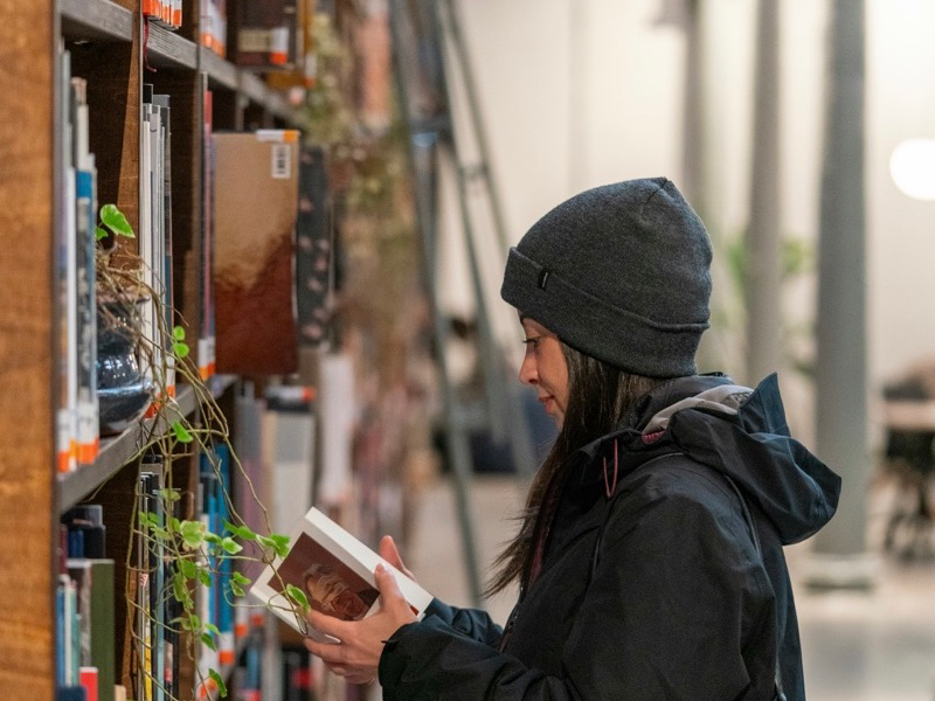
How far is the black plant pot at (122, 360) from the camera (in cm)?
278.7
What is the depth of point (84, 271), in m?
2.604
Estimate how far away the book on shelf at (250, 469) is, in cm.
393.6
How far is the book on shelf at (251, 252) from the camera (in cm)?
347.8
